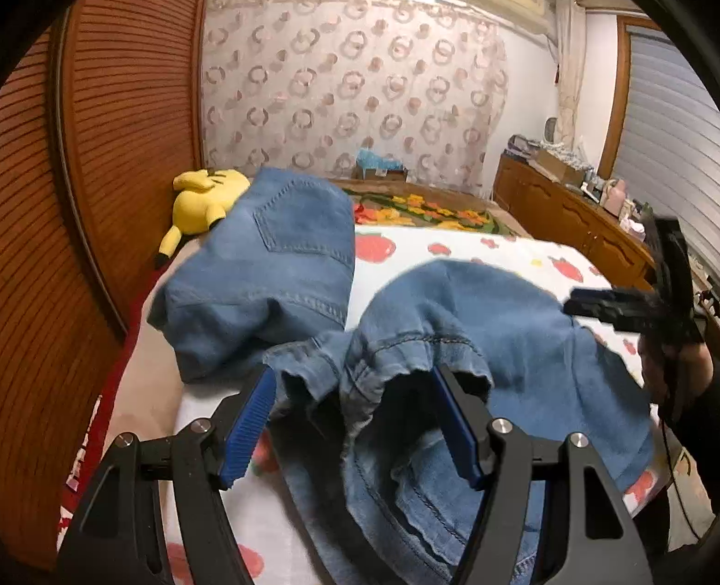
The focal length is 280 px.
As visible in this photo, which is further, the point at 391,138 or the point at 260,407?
the point at 391,138

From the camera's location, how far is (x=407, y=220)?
3.772 feet

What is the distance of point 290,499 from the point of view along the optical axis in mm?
141

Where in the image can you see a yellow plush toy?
(202, 198)

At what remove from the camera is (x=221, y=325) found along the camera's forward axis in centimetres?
17.7

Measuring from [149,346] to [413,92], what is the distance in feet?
6.960

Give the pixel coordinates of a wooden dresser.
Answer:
(566, 216)

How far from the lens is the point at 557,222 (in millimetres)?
1499

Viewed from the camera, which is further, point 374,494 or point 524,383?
point 524,383

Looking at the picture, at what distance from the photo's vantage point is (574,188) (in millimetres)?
1407

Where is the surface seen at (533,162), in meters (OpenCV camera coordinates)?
(1.270, -0.948, 1.655)

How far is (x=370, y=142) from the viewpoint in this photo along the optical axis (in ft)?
6.186

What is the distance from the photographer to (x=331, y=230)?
11.99 inches

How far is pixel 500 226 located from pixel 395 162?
0.996 metres

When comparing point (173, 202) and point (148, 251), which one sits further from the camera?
point (173, 202)

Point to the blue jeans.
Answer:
(474, 322)

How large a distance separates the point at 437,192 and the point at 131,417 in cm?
159.1

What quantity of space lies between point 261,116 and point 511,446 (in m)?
2.157

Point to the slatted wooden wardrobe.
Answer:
(82, 175)

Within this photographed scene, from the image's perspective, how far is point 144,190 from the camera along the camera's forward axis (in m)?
0.607

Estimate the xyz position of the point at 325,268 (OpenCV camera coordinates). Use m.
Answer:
(-0.031, -0.022, 0.257)
